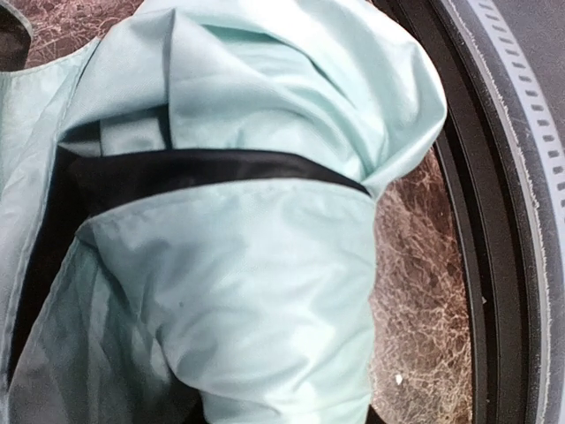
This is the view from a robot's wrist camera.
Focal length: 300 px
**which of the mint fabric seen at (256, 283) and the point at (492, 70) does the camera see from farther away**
the point at (492, 70)

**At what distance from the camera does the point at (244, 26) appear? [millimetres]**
50 millimetres

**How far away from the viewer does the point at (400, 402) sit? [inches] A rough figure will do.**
4 inches

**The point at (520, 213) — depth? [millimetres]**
127 millimetres

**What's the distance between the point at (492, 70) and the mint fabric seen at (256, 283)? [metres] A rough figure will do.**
0.19 metres

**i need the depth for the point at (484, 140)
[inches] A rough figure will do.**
5 inches

